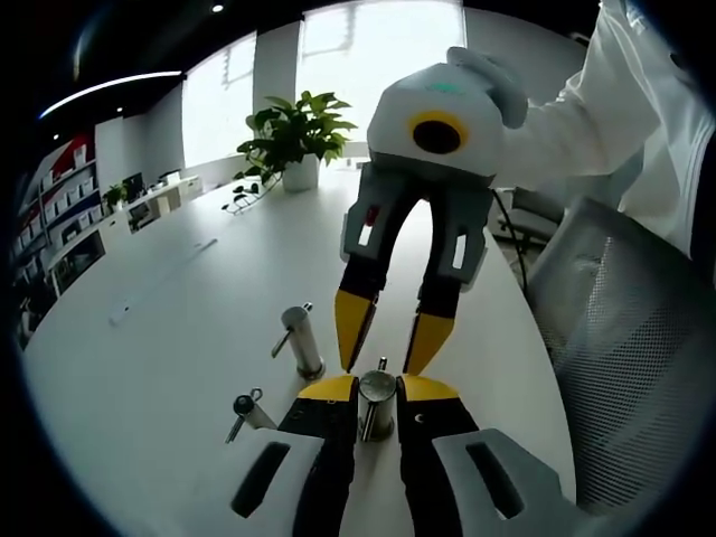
1. I'd like the distance from the camera to the surface at (x=191, y=141). [inches] Format: JSON
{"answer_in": 98.6}
2. Does the surface at (x=235, y=270) or the surface at (x=333, y=176) sit farther from the camera? Format: JSON
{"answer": "surface at (x=333, y=176)"}
3. Depth to the surface at (x=332, y=151), please. [inches] Format: JSON
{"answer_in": 31.0}
4. For this image, is the camera closer to the surface at (x=534, y=430) or not, when compared with the surface at (x=261, y=209)? Format: JSON
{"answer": true}
5. Say whether the surface at (x=505, y=94) is located less than 7 inches from the camera that shot this. Format: JSON
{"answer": true}
6. Could you work out the distance between the surface at (x=505, y=94) and the surface at (x=332, y=151)? [inches] Format: JSON
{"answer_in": 32.4}
